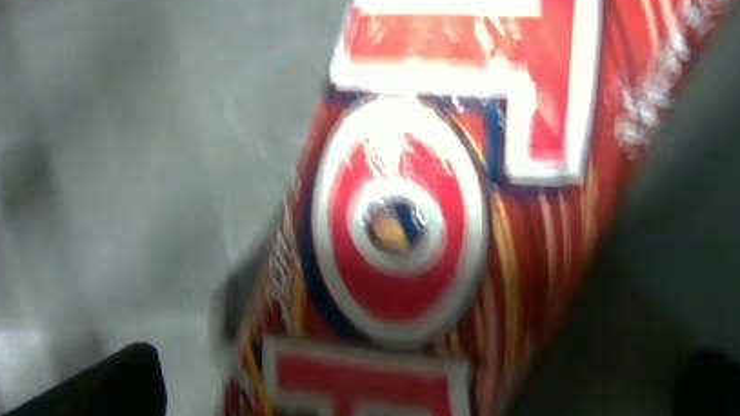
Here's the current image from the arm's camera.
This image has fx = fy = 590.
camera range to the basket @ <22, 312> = basket not visible
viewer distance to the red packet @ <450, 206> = 2.9 inches
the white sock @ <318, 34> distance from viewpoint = can't see any white sock
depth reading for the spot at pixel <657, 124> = 2.8 inches
